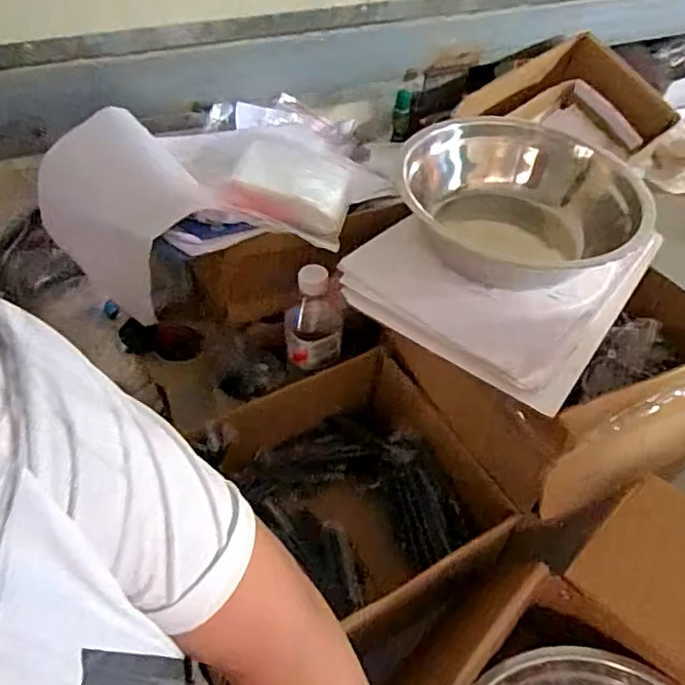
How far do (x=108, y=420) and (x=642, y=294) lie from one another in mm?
555

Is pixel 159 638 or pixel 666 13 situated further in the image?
pixel 666 13

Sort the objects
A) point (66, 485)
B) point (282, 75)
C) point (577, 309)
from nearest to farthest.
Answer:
point (66, 485)
point (577, 309)
point (282, 75)

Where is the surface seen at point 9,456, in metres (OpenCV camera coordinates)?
(-0.133, 0.046, 0.233)

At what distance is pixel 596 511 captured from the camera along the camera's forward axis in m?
0.564

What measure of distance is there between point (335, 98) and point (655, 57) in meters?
0.736

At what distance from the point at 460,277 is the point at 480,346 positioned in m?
0.100

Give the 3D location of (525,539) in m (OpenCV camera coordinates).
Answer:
(0.182, 0.196, 0.580)

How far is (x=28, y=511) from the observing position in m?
0.236

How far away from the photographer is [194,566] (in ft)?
0.967

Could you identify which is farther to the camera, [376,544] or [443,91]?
[443,91]

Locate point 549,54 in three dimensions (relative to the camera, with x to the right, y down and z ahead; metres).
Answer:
(0.318, -0.443, 0.898)

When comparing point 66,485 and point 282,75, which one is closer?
point 66,485

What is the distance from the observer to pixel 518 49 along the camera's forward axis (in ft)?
2.978

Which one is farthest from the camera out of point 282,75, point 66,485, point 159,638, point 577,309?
point 282,75

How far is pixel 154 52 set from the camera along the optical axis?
2.431ft

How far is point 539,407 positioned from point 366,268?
213 millimetres

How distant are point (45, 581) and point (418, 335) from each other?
1.191 ft

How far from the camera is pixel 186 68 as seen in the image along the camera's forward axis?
794 mm

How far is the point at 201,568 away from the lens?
297 millimetres

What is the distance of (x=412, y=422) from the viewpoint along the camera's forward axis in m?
0.665

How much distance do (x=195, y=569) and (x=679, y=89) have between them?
1.292m

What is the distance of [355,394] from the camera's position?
0.741 m
